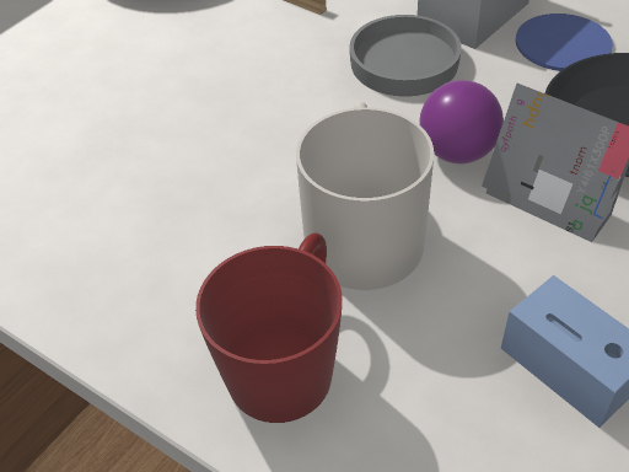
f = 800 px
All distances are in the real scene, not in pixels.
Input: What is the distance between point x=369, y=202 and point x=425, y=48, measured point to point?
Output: 31 centimetres
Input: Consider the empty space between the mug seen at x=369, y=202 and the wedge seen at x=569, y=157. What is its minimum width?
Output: 6 centimetres
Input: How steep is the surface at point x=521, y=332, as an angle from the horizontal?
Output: 90°
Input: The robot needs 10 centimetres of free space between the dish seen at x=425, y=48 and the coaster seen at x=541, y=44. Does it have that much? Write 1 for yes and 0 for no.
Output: 0
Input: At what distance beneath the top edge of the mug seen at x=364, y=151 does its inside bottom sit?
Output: 9 centimetres
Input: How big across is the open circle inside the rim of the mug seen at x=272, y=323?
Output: 8 centimetres
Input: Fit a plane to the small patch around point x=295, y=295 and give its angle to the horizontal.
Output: 84°
